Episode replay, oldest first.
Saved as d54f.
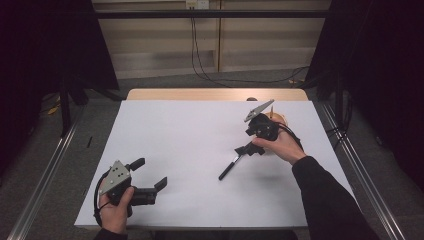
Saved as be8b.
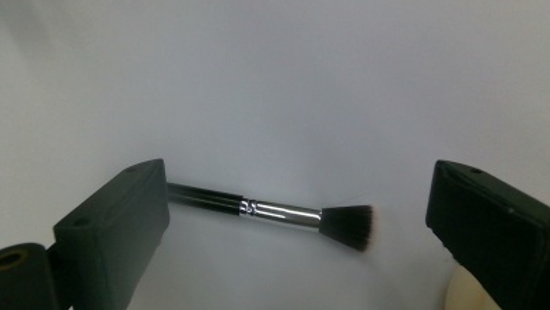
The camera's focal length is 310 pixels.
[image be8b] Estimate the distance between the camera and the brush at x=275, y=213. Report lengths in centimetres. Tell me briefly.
Looks like 17.7 centimetres.
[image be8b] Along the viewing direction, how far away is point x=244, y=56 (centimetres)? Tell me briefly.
That's 22.0 centimetres.
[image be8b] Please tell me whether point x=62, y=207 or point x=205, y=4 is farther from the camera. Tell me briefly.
I'd go with point x=205, y=4.
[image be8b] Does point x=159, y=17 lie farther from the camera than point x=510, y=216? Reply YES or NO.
YES
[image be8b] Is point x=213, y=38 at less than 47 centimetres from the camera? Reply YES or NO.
YES
